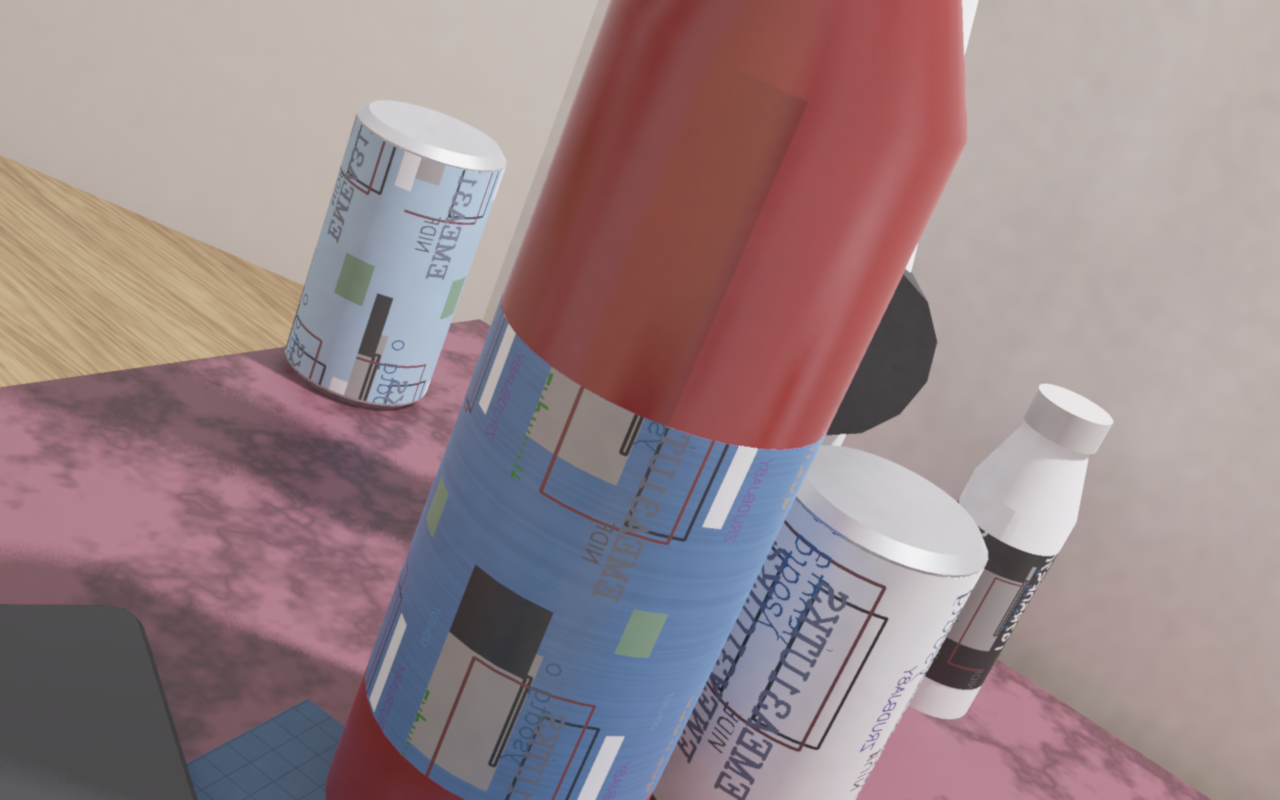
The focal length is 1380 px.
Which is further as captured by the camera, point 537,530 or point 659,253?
point 537,530

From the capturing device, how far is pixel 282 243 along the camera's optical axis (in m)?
3.002

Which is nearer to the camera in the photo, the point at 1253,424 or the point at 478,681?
the point at 478,681

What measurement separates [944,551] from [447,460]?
0.143m

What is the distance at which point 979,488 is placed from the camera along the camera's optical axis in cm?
53.1

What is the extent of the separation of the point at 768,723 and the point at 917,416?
0.896 feet

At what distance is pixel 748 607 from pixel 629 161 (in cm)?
16.3

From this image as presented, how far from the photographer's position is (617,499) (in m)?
0.314

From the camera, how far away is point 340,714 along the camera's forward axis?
0.423m

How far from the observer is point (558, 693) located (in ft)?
1.098

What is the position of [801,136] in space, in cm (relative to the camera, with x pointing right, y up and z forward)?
(3.3, 5.4, 28.1)

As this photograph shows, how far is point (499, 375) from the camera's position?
12.86 inches

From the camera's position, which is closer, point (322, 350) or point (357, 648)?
point (357, 648)

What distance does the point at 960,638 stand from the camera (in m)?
0.541

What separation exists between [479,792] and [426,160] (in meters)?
0.293

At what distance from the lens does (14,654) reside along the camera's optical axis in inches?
15.01

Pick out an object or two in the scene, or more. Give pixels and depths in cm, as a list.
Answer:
- can (393,254): 57.6 cm

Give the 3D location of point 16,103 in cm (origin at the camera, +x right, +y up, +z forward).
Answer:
(-135.1, 64.2, 299.4)
